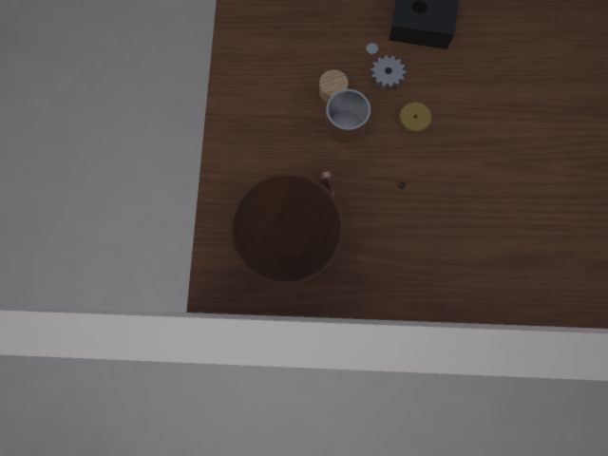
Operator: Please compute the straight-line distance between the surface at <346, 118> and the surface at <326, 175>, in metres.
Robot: 0.113
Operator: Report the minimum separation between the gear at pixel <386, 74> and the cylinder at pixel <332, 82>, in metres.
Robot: 0.043
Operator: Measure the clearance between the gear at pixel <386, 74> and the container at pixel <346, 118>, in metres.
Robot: 0.055
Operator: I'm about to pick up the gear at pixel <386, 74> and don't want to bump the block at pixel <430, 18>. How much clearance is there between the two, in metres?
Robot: 0.043
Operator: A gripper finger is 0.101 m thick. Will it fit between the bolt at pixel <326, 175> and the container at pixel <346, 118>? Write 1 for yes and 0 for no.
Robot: 0
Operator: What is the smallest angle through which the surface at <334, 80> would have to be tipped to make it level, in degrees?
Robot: 0
